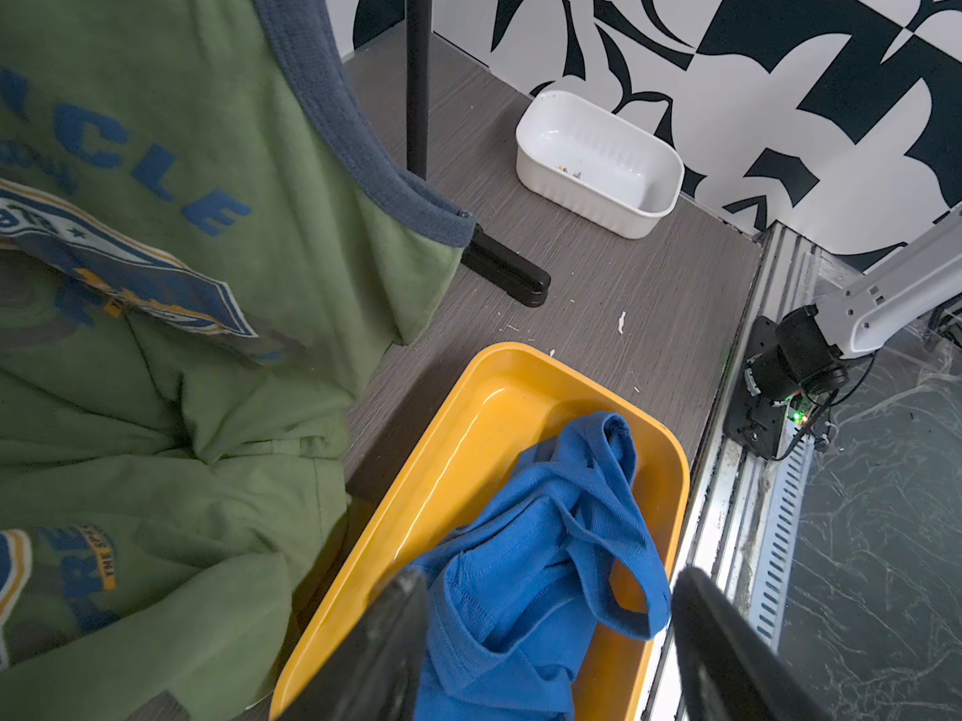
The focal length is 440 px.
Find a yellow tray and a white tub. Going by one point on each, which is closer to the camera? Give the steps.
Yellow tray: pixel (514, 399), depth ≈ 50.3 cm
White tub: pixel (593, 163), depth ≈ 72.4 cm
Depths: 50.3 < 72.4
Closer to the camera: yellow tray
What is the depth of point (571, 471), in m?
0.423
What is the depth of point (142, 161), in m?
0.172
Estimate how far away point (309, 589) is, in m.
0.365
